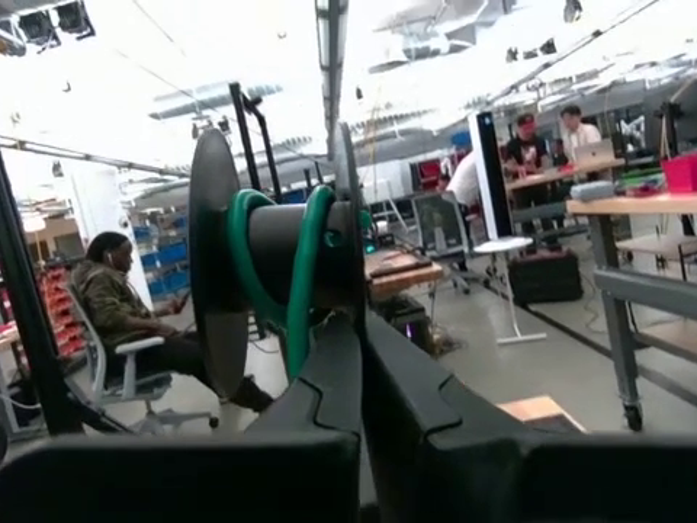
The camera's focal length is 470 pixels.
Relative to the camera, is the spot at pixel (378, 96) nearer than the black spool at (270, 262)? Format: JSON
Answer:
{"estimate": false}
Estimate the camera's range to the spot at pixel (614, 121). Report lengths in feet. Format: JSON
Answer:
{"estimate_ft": 16.5}
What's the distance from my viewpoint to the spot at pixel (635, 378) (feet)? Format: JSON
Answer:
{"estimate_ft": 6.9}
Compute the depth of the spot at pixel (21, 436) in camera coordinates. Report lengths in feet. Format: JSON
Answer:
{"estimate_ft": 10.7}
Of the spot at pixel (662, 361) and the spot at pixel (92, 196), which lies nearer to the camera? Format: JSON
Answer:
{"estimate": "spot at pixel (662, 361)"}
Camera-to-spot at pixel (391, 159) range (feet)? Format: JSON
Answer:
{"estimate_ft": 17.6}
